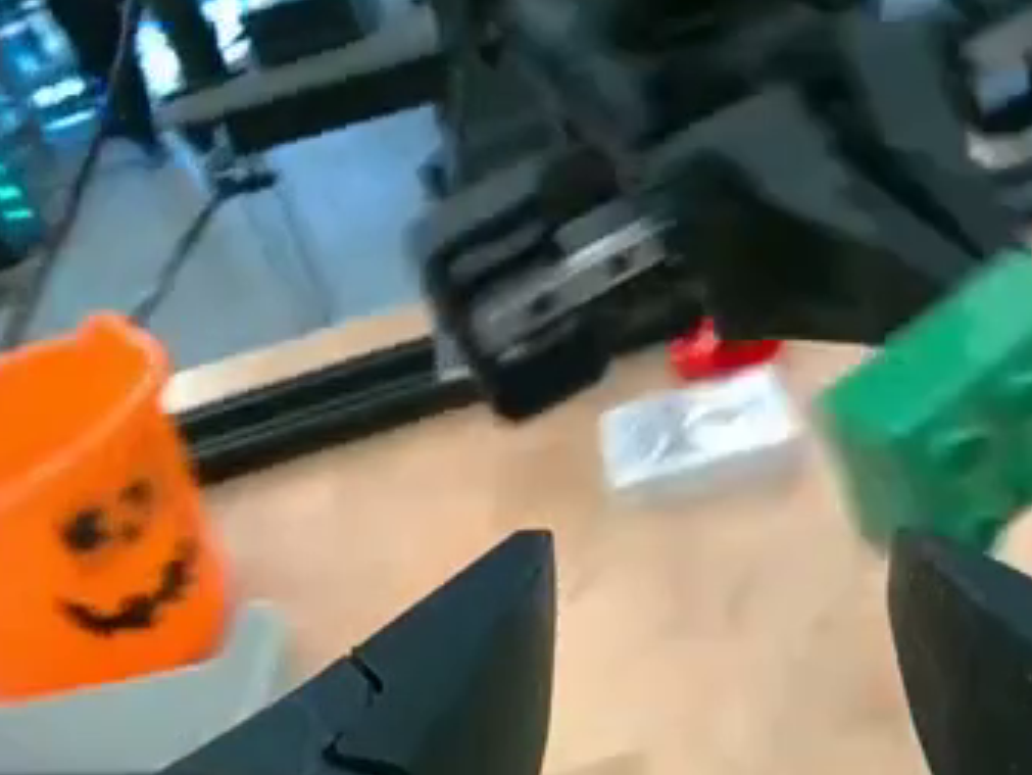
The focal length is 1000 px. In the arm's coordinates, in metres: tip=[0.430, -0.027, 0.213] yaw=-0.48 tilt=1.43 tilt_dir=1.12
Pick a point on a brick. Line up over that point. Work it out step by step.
Brick: pixel (953, 408)
Where the gripper would land: below the picture
Gap right in the picture ≈ 0.037 m
Gap up in the picture ≈ 0.044 m
Picture right, in the arm's axes = (cos(yaw), sin(yaw)) = (cos(-0.48), sin(-0.48)) = (0.887, -0.462)
Picture up, in the arm's axes = (-sin(yaw), cos(yaw)) = (0.462, 0.887)
Move = gap right · picture right + gap up · picture up = 0.037 · (0.887, -0.462) + 0.044 · (0.462, 0.887) = (0.053, 0.022) m
Goal = tip + move = (0.430, -0.027) + (0.053, 0.022) = (0.483, -0.005) m
Length of the move = √(0.053² + 0.022²) = 0.057 m
Lined up to begin with (within 0.02 m)? 0.057 ≥ 0.02, so no
